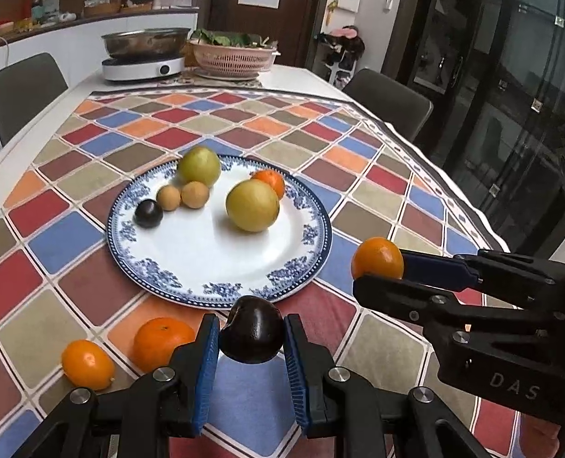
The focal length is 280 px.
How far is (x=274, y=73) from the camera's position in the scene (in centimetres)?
92.1

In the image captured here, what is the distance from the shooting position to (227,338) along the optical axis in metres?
0.108

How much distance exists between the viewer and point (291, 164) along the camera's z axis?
15.63 inches

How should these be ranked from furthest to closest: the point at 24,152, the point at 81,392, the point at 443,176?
the point at 443,176 → the point at 24,152 → the point at 81,392

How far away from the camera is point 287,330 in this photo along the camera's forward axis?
10.9cm

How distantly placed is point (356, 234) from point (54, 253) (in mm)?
318

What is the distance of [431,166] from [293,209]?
1.378 feet

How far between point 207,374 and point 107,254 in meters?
0.192

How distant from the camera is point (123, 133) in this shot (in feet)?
1.291

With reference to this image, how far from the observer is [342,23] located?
188.5 centimetres

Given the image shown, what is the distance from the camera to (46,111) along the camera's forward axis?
45.2 cm

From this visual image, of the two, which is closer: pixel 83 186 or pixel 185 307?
pixel 185 307

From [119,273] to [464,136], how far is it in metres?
1.646

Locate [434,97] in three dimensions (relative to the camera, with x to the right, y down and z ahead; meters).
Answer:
(1.250, -1.072, 1.875)

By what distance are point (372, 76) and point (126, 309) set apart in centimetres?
98.6

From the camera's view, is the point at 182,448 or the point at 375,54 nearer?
the point at 182,448

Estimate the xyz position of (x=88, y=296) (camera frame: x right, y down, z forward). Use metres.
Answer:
(-0.156, 0.053, 0.185)

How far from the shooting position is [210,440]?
13.4 cm

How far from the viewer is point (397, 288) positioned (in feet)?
0.424

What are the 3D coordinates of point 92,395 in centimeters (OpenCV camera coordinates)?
(-5.2, 4.6, 5.5)

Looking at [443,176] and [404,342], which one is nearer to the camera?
[404,342]

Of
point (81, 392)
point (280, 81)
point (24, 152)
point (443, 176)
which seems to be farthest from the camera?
point (280, 81)

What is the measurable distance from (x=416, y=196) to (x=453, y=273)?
31.2 cm
